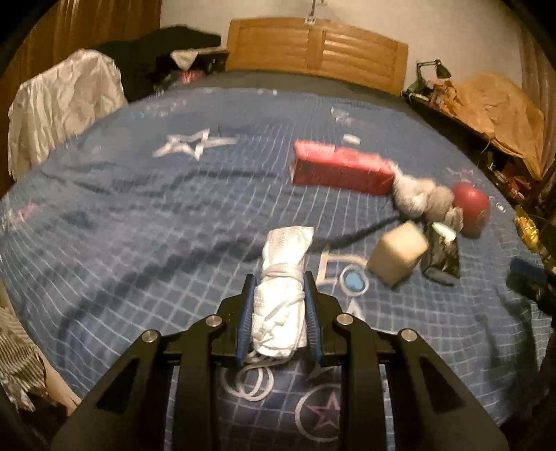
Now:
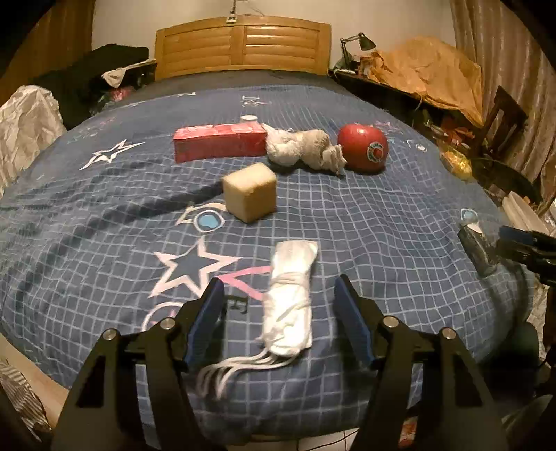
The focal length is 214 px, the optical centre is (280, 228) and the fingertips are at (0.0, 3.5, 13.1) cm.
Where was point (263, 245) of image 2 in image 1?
[411, 319]
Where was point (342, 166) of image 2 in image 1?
[457, 230]
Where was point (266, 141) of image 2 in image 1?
[396, 186]
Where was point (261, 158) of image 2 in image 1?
[383, 199]
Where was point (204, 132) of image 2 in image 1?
[331, 156]
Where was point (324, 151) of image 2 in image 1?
[447, 212]
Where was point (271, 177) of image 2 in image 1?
[425, 245]
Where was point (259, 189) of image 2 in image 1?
[417, 259]
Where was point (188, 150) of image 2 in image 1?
[312, 173]
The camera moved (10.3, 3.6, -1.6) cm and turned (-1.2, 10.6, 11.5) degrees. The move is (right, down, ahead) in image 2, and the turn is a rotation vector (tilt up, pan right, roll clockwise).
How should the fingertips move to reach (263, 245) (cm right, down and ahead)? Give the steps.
Match in image 1: (411, 319)
Lens distortion: too large to triangulate
Depth by eye ≈ 17.2 cm
Right of the camera = (x - centre x) × depth / focal length = (263 - 280) × 17.2 / 214 = -1.4 cm
Down from the camera = (y - centre y) × depth / focal length = (245 - 228) × 17.2 / 214 = 1.4 cm
From the fingertips = (right, down, depth) - fingertips = (-1.4, 1.4, 17.2) - (0.0, 3.5, 13.1) = (-1.4, -2.1, 4.1) cm
Would the fingertips close on that exact spot? no
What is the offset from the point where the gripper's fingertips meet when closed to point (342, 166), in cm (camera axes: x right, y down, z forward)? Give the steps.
Match in image 1: (457, 230)
Lens distortion: too large to triangulate
Depth by eye ≈ 25.7 cm
Right of the camera ≈ 7.9 cm
Down from the camera ≈ -8.0 cm
From the fingertips = (right, down, depth) - fingertips = (7.9, -8.0, 25.7) - (0.0, 3.5, 13.1) = (7.9, -11.5, 12.6) cm
Would the fingertips close on that exact spot? no
